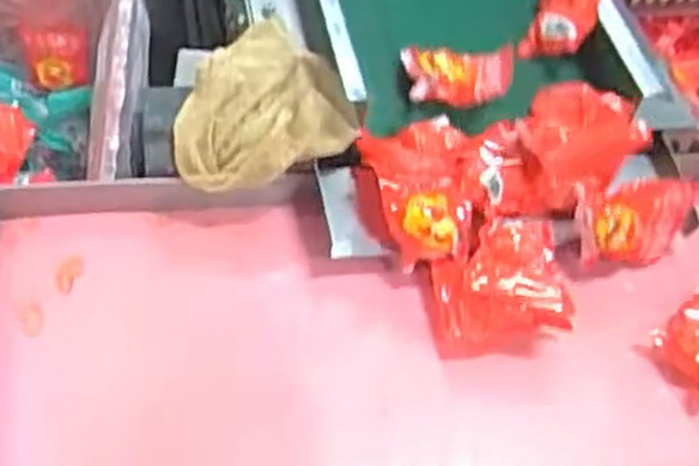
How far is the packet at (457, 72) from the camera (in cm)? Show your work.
Edge pixels: (402, 67), (514, 65)
True span ~ 11.0 cm
Span in pixels = sqrt((514 - 402)**2 + (67 - 65)**2) = 112 px
Focal length ~ 910 px
Distance from the camera = focal length * true span / span in pixels = 910 * 11.0 / 112 = 89.4 cm
